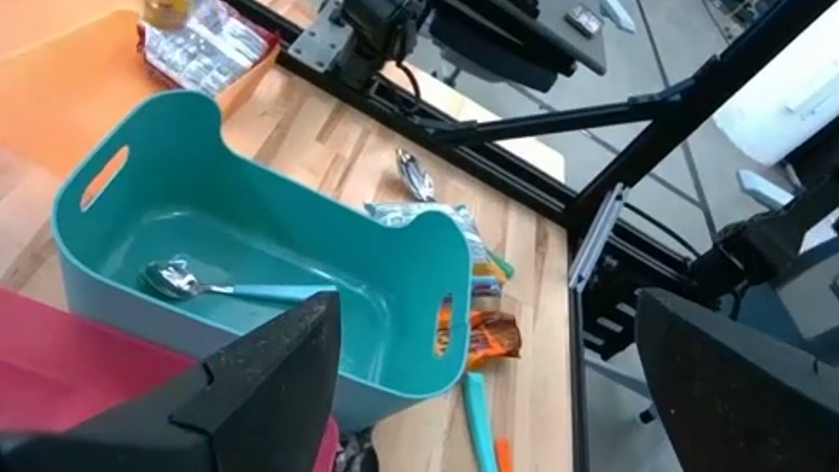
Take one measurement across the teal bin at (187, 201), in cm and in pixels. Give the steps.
Actual span ~ 28.0 cm
Edges: (73, 174), (468, 349)
Apparent span = sqrt((468 - 73)**2 + (349 - 174)**2) = 432 px
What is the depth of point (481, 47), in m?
1.176
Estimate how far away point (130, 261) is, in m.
0.435
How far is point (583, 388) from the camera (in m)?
0.618
